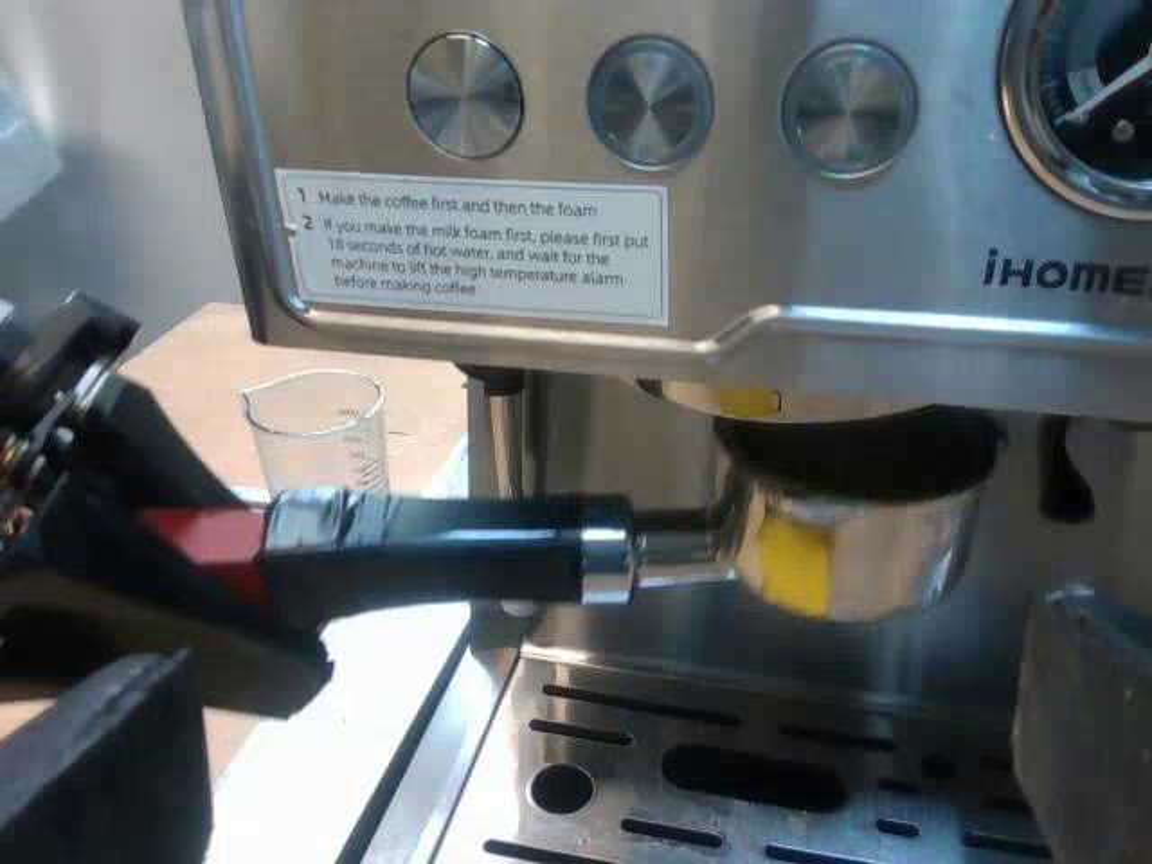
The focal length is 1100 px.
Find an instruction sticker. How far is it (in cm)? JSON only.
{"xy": [472, 247], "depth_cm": 19.4}
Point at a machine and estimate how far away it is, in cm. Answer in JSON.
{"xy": [810, 270], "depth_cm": 18.2}
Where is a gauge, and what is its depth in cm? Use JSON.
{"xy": [1089, 92], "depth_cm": 16.1}
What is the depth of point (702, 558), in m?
0.248
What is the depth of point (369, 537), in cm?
24.2
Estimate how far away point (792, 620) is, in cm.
35.3
